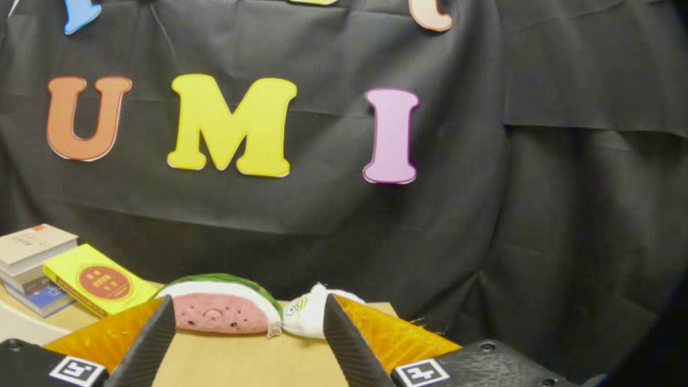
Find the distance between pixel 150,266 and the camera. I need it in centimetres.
Approximately 78.2 centimetres.

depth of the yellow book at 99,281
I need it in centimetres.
Approximately 51.0 centimetres.

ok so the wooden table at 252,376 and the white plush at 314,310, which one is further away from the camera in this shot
The white plush.

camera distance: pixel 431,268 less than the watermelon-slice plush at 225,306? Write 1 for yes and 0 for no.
0

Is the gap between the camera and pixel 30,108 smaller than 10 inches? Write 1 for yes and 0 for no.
0

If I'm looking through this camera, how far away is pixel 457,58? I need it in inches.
Approximately 35.3 inches.

